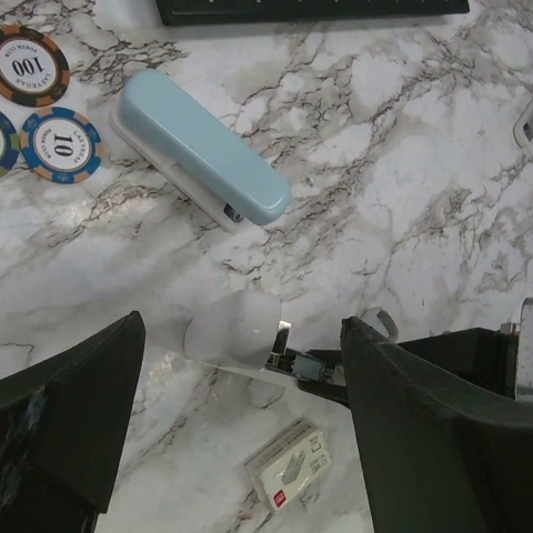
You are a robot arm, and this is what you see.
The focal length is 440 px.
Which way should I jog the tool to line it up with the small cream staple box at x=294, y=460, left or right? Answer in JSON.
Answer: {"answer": "right"}
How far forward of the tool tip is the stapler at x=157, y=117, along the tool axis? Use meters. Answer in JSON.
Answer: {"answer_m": 0.116}
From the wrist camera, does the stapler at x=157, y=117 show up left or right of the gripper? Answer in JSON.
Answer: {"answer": "left"}
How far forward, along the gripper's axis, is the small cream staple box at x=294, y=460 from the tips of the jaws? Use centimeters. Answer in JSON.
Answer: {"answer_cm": 0.5}
